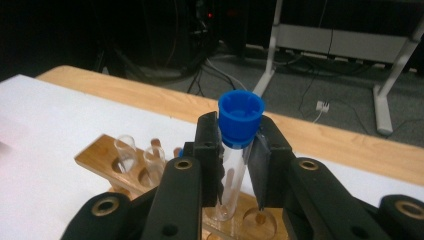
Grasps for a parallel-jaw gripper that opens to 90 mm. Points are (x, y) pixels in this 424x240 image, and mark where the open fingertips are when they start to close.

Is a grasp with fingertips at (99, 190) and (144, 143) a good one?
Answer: Yes

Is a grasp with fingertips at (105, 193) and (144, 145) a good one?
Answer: Yes

